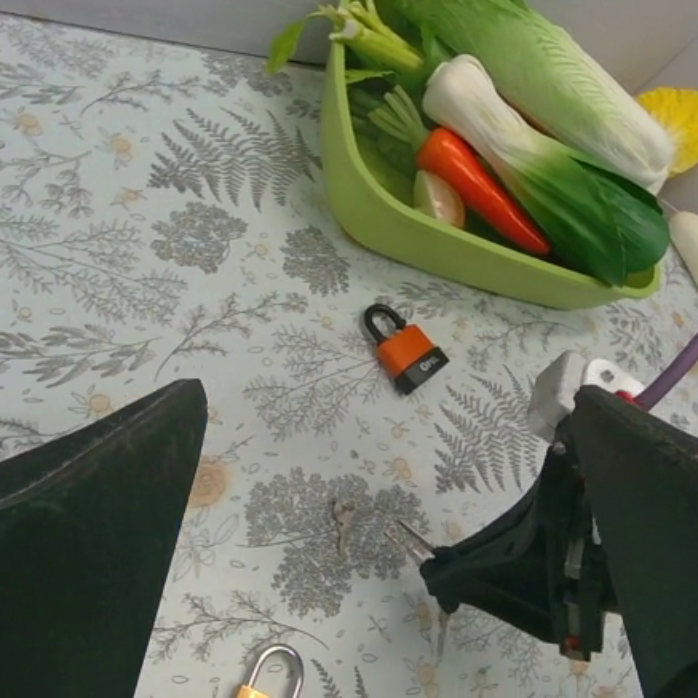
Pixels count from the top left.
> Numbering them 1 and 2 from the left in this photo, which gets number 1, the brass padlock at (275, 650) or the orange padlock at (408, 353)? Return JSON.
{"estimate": "the brass padlock"}
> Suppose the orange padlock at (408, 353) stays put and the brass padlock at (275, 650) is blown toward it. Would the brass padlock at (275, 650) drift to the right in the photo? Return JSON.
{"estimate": "yes"}
